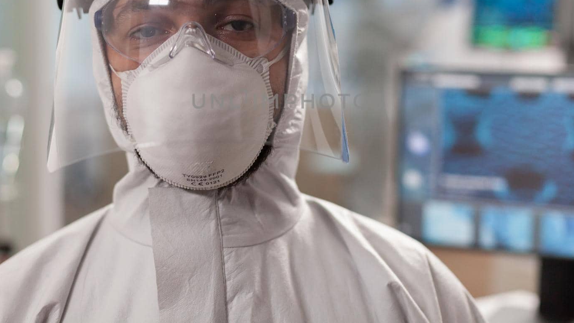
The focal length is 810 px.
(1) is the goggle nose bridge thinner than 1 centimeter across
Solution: No
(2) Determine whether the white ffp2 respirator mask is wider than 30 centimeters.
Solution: No
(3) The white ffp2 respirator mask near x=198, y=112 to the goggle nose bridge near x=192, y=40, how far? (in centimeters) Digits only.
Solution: 6.1
